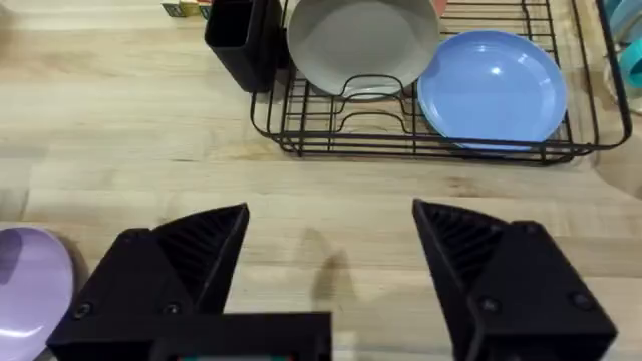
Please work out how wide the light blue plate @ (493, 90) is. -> 178mm, roughly.
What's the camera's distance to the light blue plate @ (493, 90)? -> Somewhere near 476mm.
